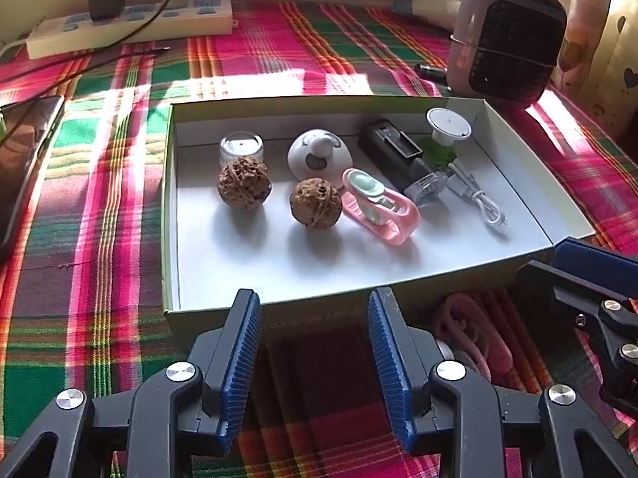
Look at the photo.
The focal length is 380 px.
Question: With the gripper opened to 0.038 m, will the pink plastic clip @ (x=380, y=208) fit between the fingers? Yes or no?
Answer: yes

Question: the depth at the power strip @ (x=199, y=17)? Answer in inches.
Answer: 14.6 in

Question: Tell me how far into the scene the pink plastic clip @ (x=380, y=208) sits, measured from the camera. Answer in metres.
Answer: 0.199 m

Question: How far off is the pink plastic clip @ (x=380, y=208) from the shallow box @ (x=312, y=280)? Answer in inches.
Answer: 2.1 in

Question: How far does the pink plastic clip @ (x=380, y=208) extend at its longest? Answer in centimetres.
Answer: 4.8 cm

